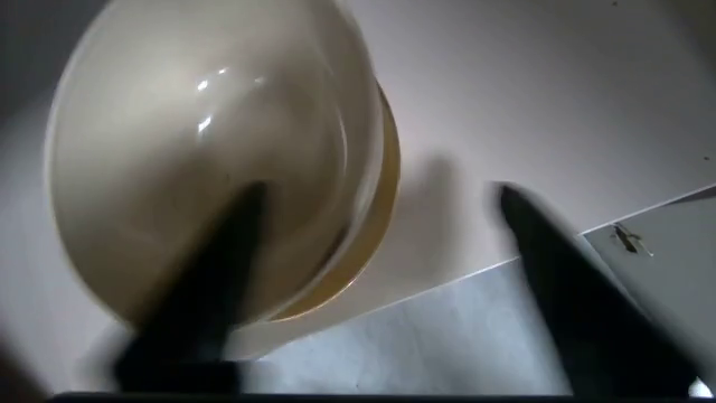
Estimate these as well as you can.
[request] Taking 20 cm as the threshold, is the spot at pixel (55, 55) beyond it from the camera?
[reply] yes
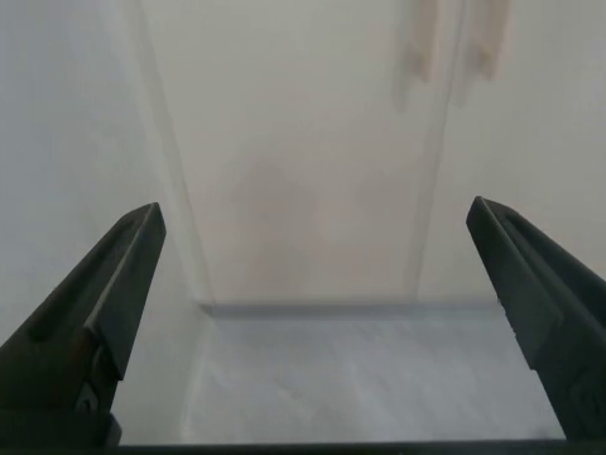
[request] Taking 130 cm as the threshold, is the cabinet door at (302, 164) beyond it from the camera?
[reply] no
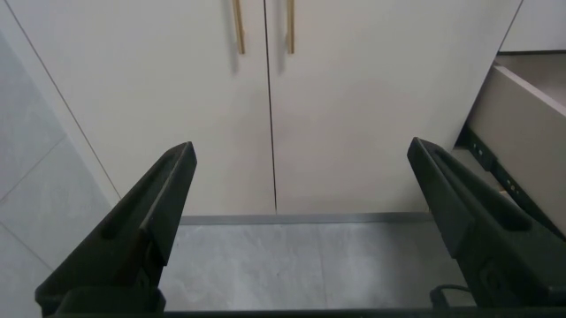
[request] Taking 20 cm as the threshold, is the cabinet doors at (355, 105) beyond it from the camera?
[reply] yes
